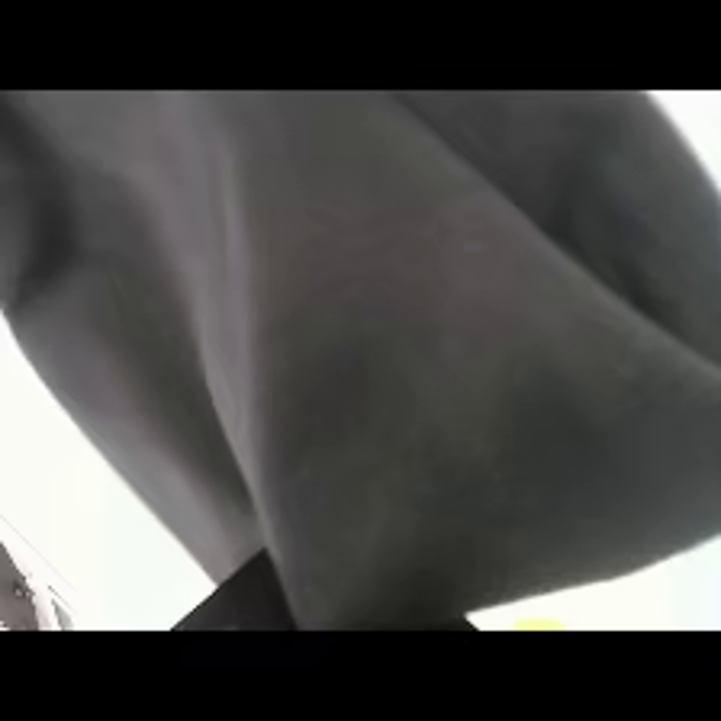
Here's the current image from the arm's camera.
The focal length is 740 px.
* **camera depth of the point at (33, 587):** 56.8 cm.
